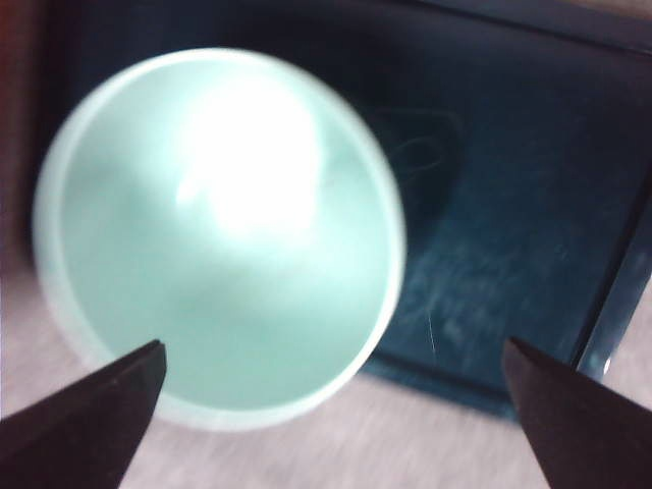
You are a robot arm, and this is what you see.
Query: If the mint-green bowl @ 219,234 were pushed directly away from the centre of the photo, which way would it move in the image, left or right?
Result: Left
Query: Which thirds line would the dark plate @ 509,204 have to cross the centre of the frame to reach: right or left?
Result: Left
